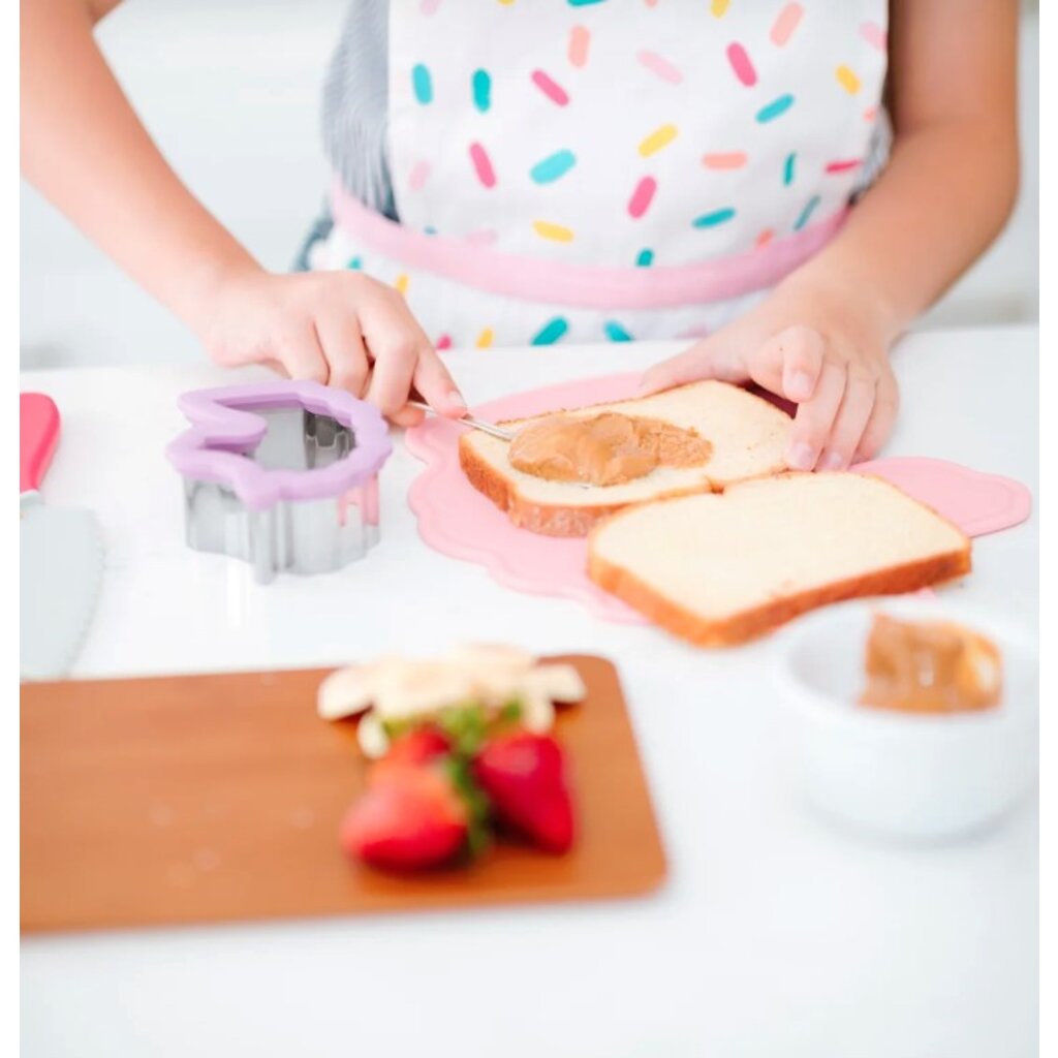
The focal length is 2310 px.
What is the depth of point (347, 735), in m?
0.686
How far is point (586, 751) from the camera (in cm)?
68.0
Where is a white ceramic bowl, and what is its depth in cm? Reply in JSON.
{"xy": [906, 744], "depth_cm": 63.3}
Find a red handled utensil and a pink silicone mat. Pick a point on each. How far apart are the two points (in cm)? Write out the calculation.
Red handled utensil: pixel (52, 555), depth: about 79.3 cm
Pink silicone mat: pixel (566, 559), depth: about 80.6 cm
Gap in the image plane: about 17.7 cm
Depth gap = 80.6 - 79.3 = 1.3 cm
Total distance = sqrt(gap in the image plane^2 + depth gap^2) = sqrt(17.7^2 + 1.3^2) = 17.7 cm
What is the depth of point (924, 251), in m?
1.036
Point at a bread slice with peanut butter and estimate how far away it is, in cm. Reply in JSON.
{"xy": [624, 456], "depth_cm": 85.2}
